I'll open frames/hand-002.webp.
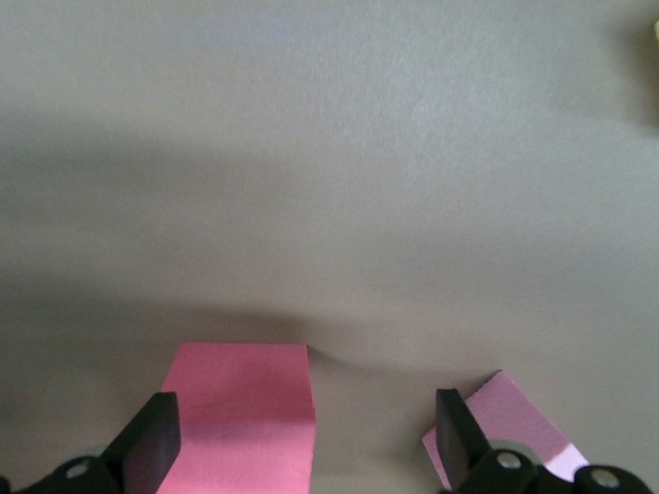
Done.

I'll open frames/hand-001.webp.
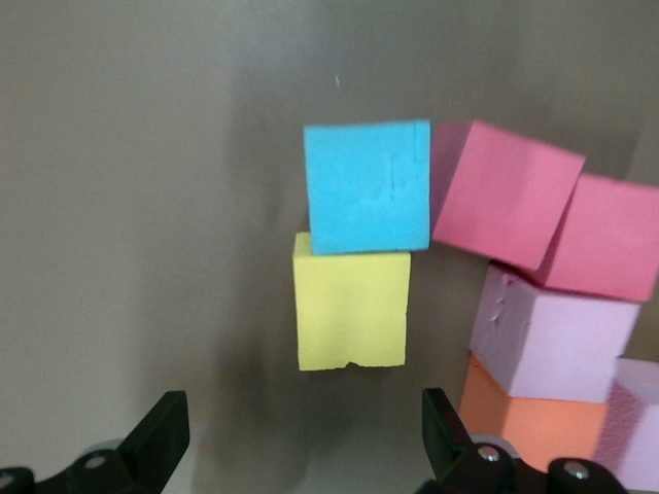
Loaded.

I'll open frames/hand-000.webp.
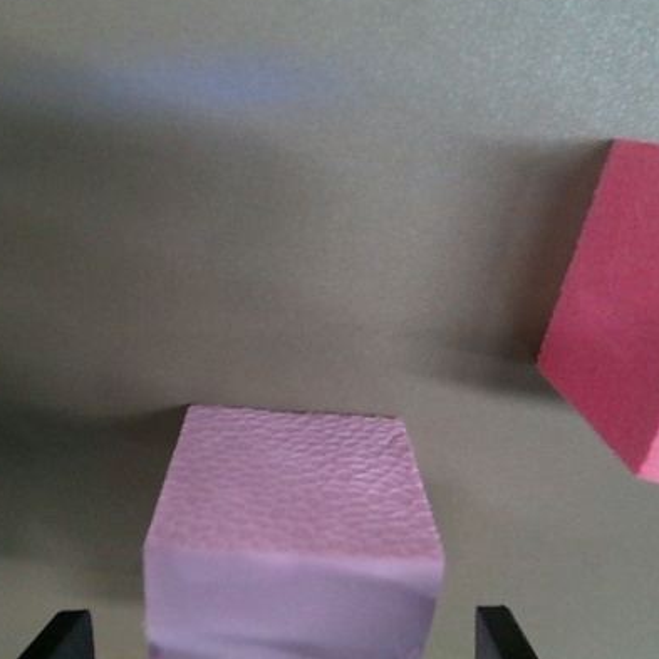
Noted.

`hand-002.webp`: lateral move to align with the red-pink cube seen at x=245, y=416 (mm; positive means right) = -22
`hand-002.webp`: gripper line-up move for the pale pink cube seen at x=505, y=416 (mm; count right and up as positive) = (+91, -30)
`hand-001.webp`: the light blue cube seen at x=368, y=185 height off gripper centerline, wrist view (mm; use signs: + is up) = +85
